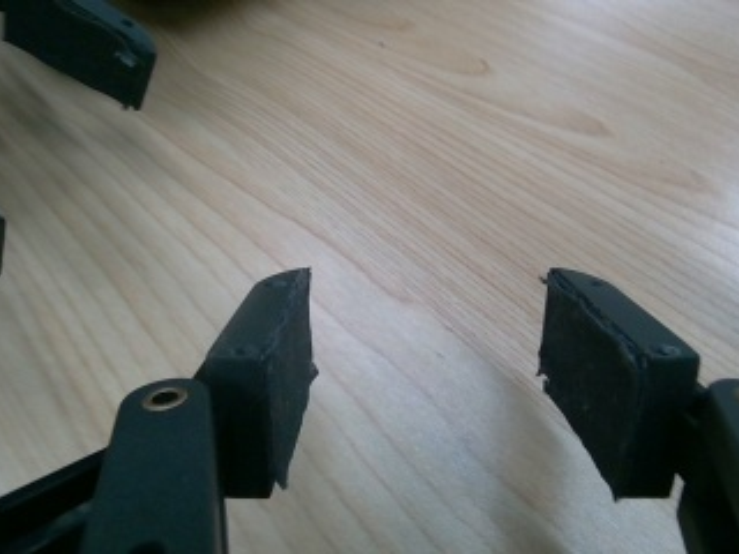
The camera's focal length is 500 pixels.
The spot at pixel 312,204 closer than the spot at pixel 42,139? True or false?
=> True.
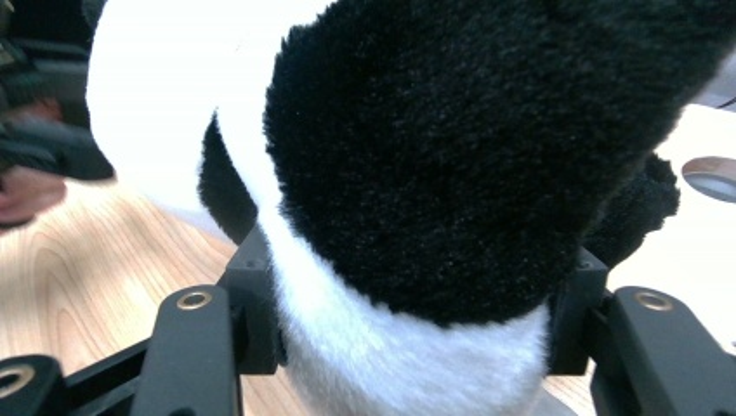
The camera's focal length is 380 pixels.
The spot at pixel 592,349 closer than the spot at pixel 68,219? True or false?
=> True.
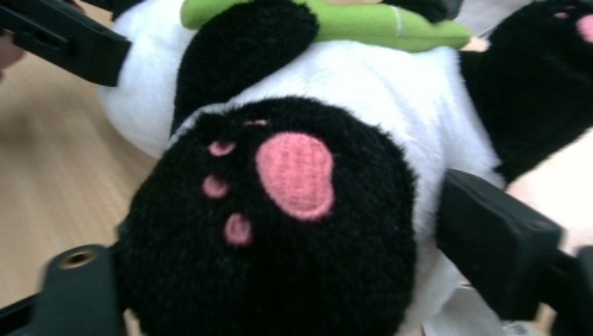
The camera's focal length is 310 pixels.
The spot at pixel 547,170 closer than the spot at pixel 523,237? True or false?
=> False.
